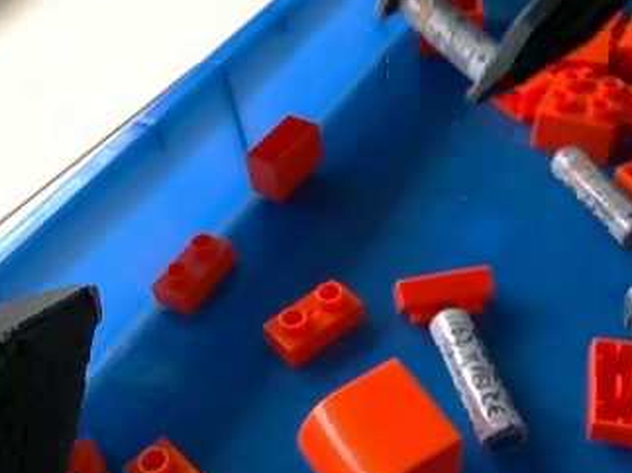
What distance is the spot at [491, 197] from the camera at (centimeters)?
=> 28.8 centimeters
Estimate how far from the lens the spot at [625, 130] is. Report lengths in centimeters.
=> 29.9 centimeters
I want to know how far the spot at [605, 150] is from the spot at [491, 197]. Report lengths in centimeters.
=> 4.4 centimeters
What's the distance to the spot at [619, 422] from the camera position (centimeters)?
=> 20.7 centimeters
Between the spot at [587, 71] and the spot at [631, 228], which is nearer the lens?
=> the spot at [631, 228]
